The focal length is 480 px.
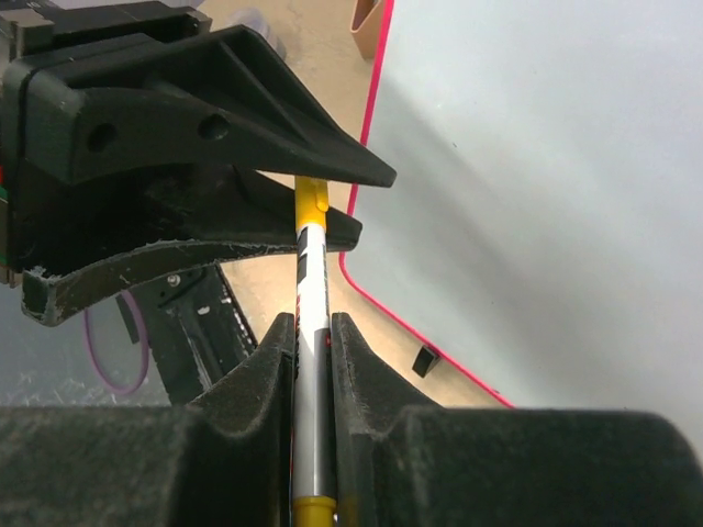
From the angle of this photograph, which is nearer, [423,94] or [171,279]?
[423,94]

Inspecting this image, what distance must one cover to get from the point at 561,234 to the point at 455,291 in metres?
0.097

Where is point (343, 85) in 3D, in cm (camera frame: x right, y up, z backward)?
(-1.0, 19.7, -53.0)

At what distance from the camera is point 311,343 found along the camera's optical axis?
4.60 inches

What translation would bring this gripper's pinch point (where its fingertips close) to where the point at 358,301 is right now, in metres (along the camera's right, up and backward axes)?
(0.018, -0.019, -0.311)

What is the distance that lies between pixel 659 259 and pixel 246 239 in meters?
0.204

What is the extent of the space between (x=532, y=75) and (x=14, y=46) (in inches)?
8.67

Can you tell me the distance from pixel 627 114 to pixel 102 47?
215 millimetres

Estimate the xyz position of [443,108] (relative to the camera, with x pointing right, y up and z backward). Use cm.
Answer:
(5.3, 9.1, -28.3)

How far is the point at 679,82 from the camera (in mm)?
204

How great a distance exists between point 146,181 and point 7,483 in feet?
0.453

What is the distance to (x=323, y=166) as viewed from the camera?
0.164 meters

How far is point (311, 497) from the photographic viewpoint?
9.4 cm

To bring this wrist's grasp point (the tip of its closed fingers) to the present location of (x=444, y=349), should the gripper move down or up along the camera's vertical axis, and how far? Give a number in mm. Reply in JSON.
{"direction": "down", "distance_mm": 52}

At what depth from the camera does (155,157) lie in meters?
0.124

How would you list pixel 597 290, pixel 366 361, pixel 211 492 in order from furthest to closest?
1. pixel 597 290
2. pixel 366 361
3. pixel 211 492

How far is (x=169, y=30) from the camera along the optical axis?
0.153 meters

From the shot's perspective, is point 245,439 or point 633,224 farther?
point 633,224

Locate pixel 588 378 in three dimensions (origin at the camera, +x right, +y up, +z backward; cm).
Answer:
(15.0, -7.3, -31.0)

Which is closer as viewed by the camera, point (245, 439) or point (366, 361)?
point (245, 439)

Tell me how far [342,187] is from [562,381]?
0.921 feet

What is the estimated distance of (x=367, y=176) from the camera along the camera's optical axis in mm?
177

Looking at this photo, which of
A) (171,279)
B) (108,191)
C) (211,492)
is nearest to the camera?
(211,492)

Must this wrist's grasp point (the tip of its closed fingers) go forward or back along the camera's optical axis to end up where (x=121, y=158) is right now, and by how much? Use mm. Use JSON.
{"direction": "back", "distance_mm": 34}

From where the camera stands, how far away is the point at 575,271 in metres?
0.279

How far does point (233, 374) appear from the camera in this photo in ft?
0.302

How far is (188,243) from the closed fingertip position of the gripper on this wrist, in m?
0.051
